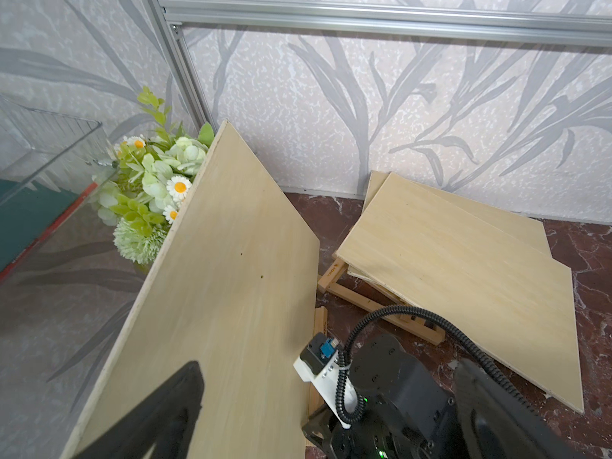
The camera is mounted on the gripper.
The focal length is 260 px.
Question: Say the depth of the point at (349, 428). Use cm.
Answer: Roughly 28.7cm.

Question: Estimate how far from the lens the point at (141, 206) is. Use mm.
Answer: Roughly 306mm.

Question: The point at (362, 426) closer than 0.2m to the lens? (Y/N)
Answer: N.

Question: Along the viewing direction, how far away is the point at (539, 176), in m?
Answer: Roughly 0.575m.

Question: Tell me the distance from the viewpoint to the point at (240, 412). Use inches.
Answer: Roughly 10.2in.

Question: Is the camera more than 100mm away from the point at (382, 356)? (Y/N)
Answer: Y.

